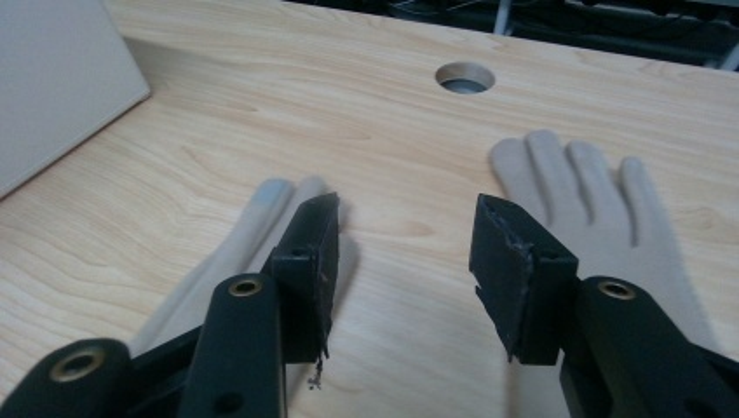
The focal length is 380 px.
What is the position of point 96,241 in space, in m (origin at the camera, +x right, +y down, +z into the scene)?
(-0.161, 0.019, 0.223)

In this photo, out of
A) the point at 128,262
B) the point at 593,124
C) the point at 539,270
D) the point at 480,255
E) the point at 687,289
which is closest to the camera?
the point at 539,270

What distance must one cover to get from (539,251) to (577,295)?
0.41 inches

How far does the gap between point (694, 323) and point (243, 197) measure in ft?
0.80

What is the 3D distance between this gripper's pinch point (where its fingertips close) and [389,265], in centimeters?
9.6

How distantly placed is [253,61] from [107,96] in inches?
4.87

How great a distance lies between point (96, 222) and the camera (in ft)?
0.76

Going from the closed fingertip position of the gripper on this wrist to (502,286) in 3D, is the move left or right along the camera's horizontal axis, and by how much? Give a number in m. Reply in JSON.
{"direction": "right", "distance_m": 0.021}

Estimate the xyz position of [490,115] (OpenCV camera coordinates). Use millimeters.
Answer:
(92, -70, 285)

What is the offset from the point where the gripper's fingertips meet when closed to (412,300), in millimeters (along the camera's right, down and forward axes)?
(13, 40, 79)

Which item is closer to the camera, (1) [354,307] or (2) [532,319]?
(2) [532,319]

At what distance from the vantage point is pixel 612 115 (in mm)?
279

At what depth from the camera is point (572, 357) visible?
0.233 ft

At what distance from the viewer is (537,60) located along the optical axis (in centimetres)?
33.3

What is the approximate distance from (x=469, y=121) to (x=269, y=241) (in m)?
0.17

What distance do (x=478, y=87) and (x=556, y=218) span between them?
0.532 feet

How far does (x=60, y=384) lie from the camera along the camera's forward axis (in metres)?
0.05

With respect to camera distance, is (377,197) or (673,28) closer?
(377,197)

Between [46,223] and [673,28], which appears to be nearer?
[46,223]

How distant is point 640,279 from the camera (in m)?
0.18

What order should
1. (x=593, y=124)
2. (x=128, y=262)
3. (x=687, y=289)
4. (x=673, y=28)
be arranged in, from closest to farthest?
(x=687, y=289) < (x=128, y=262) < (x=593, y=124) < (x=673, y=28)

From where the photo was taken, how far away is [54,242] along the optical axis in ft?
0.73

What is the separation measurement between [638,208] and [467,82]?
17.6cm

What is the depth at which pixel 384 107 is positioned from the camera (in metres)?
0.30

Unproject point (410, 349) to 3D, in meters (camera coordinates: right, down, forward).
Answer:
(0.019, 0.065, 0.175)

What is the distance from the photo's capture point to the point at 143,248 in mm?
218

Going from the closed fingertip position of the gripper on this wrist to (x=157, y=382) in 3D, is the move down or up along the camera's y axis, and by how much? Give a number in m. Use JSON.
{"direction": "down", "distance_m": 0.023}
